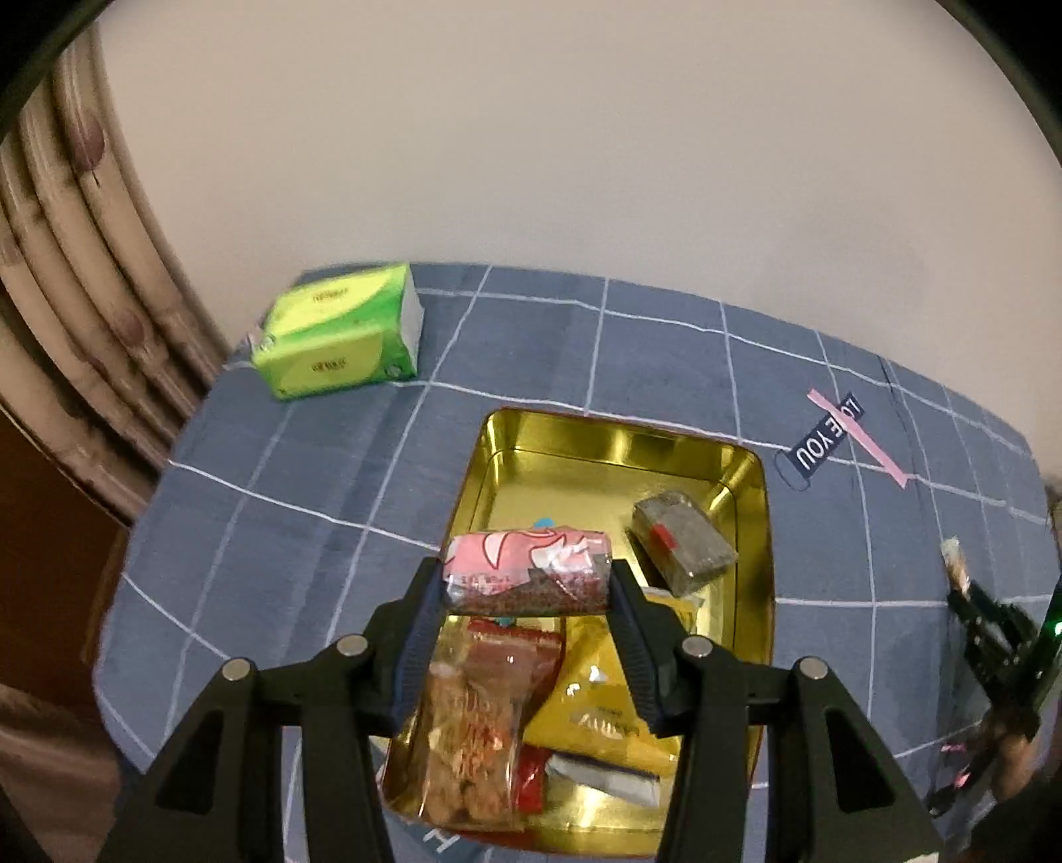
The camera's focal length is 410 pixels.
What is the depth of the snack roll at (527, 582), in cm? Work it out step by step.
Physical size ~ 2.5 cm
Edge pixels: (526, 529), (528, 616)
Apparent size = sqrt((528 - 526)**2 + (616 - 529)**2) = 87 px
Depth = focal length * physical size / apparent size = 410 * 2.5 / 87 = 11.8 cm
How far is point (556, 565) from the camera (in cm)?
10.8
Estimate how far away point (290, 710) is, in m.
0.059
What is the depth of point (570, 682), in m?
0.161
